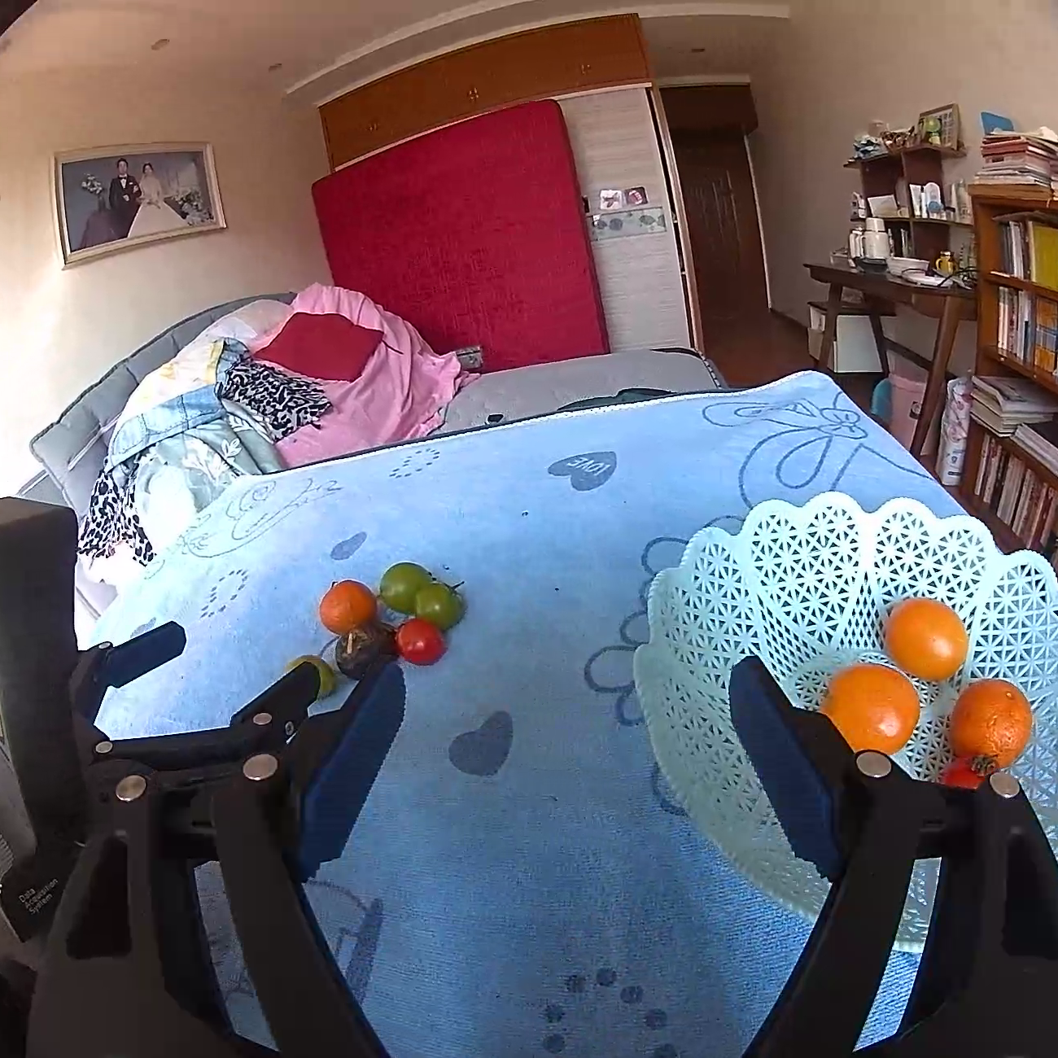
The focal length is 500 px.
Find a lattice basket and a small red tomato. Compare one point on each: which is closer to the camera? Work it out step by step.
Lattice basket: pixel (801, 592), depth ≈ 22.7 cm
Small red tomato: pixel (421, 640), depth ≈ 26.7 cm
Depths: 22.7 < 26.7
Closer to the camera: lattice basket
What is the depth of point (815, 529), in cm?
23.0
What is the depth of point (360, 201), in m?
2.676
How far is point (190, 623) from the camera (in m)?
0.346
